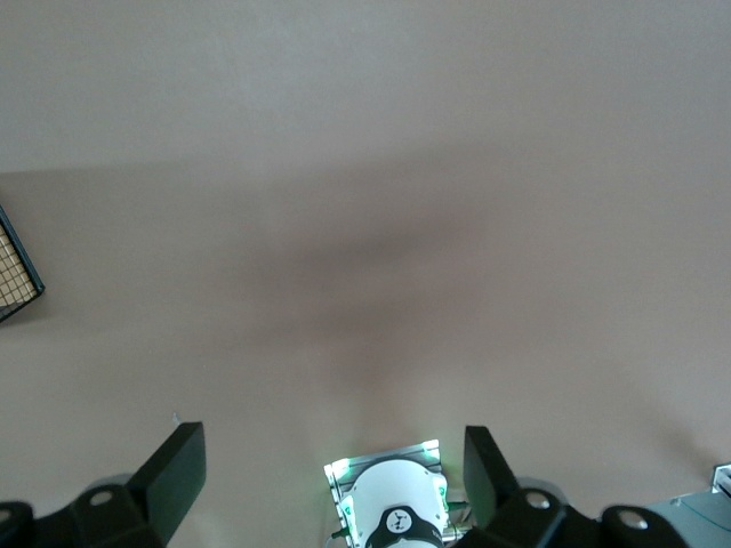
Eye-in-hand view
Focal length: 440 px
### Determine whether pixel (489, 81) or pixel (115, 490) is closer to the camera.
pixel (115, 490)

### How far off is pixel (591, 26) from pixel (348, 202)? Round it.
approximately 36cm

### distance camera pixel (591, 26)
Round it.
approximately 53cm

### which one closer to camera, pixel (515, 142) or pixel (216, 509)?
pixel (515, 142)

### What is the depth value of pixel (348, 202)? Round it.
approximately 58cm

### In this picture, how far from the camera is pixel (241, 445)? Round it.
approximately 70cm

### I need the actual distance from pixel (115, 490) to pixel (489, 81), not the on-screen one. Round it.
approximately 56cm

